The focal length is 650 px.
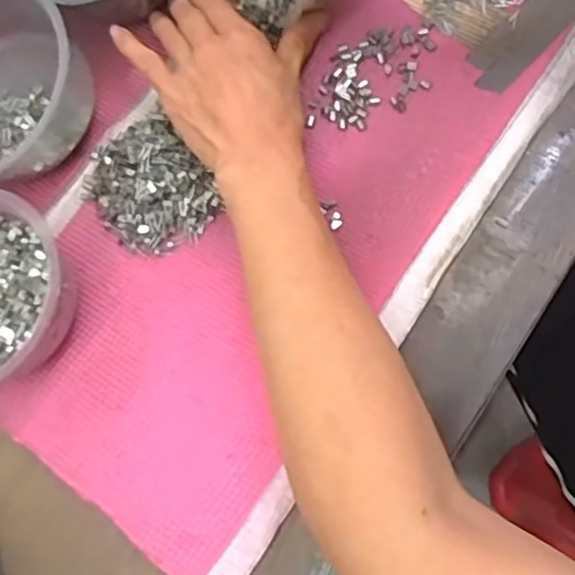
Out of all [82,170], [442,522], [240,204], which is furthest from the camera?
[82,170]

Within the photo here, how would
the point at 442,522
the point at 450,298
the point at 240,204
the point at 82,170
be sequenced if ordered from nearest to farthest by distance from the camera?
the point at 442,522
the point at 240,204
the point at 450,298
the point at 82,170

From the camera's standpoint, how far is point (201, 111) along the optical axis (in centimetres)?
38.6

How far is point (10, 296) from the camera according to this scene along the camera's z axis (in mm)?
387

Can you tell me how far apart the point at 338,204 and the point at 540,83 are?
0.503 ft

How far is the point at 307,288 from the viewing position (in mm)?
316

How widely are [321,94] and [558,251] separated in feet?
0.60

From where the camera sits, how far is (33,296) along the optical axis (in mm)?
379

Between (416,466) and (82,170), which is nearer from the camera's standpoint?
(416,466)

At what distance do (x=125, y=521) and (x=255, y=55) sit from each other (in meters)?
0.28

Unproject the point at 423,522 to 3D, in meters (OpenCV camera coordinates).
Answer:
(0.054, 0.090, 0.261)

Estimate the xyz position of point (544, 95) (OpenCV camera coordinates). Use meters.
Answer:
(0.165, -0.123, 0.389)

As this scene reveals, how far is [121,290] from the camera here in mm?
426

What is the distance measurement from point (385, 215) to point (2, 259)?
8.77 inches

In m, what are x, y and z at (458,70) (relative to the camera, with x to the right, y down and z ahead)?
(0.112, -0.143, 0.406)

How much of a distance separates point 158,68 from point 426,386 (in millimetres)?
251

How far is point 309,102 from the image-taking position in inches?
16.65

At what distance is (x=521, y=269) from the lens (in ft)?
1.26

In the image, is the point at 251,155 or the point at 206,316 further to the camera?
the point at 206,316

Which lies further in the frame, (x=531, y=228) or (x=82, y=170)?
(x=82, y=170)

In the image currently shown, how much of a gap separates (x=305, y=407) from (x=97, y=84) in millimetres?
284

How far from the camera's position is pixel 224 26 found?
1.316ft

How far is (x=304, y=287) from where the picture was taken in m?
0.32
